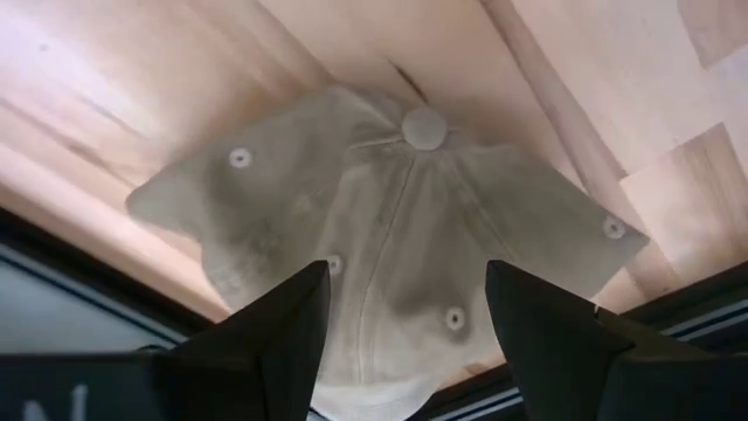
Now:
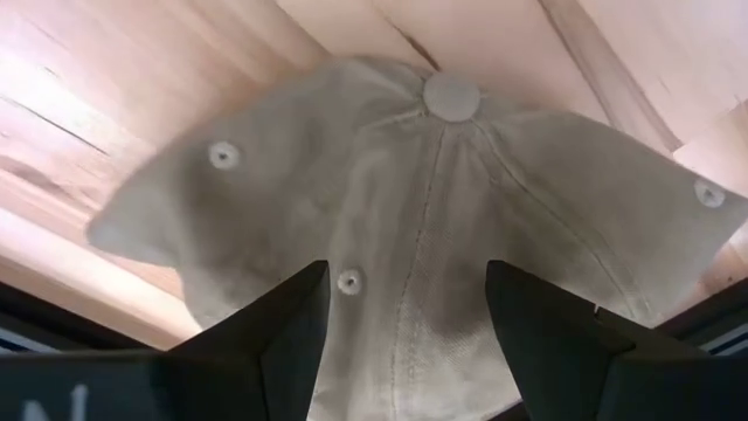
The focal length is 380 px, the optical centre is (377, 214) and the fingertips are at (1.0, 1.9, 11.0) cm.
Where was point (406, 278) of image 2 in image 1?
[373, 268]
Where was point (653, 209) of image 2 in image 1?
[570, 235]
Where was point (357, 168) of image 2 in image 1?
[344, 177]
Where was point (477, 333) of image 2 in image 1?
[425, 315]
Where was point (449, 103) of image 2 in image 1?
[420, 135]
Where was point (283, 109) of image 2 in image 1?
[289, 124]
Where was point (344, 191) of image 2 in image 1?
[333, 192]
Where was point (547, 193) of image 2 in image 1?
[491, 214]
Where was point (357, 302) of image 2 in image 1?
[337, 280]
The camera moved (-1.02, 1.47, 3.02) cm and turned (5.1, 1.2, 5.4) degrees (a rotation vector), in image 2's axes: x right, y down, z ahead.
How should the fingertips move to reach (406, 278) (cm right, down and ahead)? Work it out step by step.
Same point in image 1: (373, 268)
Lens distortion: small
Without the rotation = (373, 268) rotated by (-5.1, -1.2, -5.4) degrees = (372, 304)
Disparity in x = 372 - 406 = -34 px
Pixels from centre = 372 - 377 = -5 px
Depth = (focal length * move right - pixels from centre * move ahead) / disparity = (380 * (-1.02) - (-5) * 3.02) / (-34) = (-387.6 - (-15.1)) / (-34) = -372.5 / (-34) = 11.0 cm
Right of the camera = (x - centre x) * depth / focal length = (406 - 377) * 11.0 / 380 = 0.8 cm
Down from the camera = (y - centre y) * depth / focal length = (278 - 214) * 11.0 / 380 = 1.9 cm
From the fingertips = (right, down, depth) - fingertips = (0.8, 1.9, 11.0) - (1.0, 1.9, 11.0) = (-0.2, 0.0, 0.0) cm
Between the fingers? yes
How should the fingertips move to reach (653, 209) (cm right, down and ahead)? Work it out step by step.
Same point in image 1: (570, 235)
Lens distortion: small
Without the rotation = (570, 235) rotated by (-5.1, -1.2, -5.4) degrees = (564, 251)
Disparity in x = 564 - 653 = -89 px
Pixels from centre = 564 - 377 = 187 px
Depth = (focal length * move right - pixels from centre * move ahead) / disparity = (380 * (-1.02) - 187 * 3.02) / (-89) = (-387.6 - 564.74) / (-89) = -952.34 / (-89) = 10.7 cm
Right of the camera = (x - centre x) * depth / focal length = (653 - 377) * 10.7 / 380 = 7.8 cm
Down from the camera = (y - centre y) * depth / focal length = (209 - 214) * 10.7 / 380 = -0.1 cm
From the fingertips = (right, down, depth) - fingertips = (7.8, -0.1, 10.7) - (1.0, 1.9, 11.0) = (6.8, -2.0, -0.3) cm
Between the fingers? no
